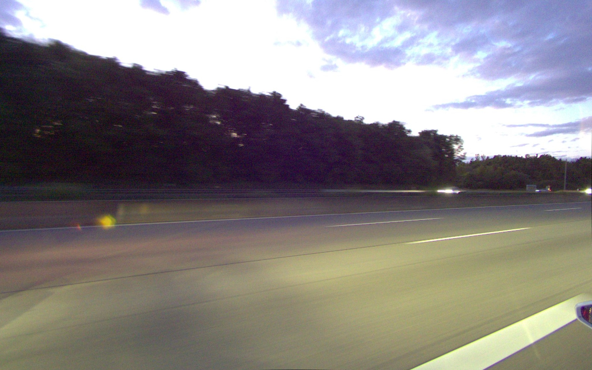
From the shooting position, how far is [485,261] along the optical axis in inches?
244

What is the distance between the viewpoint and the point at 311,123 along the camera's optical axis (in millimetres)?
44895

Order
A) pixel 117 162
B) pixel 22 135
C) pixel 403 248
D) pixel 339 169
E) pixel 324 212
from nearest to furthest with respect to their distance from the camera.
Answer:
1. pixel 403 248
2. pixel 324 212
3. pixel 22 135
4. pixel 117 162
5. pixel 339 169

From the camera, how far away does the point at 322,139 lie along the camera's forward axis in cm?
4532

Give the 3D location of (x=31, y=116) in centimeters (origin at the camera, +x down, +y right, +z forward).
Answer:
(-637, -2513, 2857)

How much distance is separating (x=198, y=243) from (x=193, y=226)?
308cm

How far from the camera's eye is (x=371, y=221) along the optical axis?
12558mm

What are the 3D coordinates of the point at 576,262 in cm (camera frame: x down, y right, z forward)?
(148, 568, 619)

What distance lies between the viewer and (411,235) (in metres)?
9.23

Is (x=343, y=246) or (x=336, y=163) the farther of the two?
(x=336, y=163)

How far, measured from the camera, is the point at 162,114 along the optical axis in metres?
34.3

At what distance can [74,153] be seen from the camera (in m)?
32.7

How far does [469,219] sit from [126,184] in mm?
32698

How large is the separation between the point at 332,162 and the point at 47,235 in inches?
1708

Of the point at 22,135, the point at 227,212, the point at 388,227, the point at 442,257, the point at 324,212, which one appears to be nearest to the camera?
the point at 442,257

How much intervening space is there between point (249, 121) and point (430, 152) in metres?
39.6

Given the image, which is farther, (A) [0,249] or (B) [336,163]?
(B) [336,163]

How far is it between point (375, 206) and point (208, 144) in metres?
28.3

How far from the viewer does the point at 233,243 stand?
7.72 m

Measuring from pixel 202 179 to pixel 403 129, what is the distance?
3967 centimetres

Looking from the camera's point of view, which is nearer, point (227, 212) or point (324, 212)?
point (227, 212)

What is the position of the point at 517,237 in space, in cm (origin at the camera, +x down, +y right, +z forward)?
(146, 664, 920)

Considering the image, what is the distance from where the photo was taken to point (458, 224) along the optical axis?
1193 cm
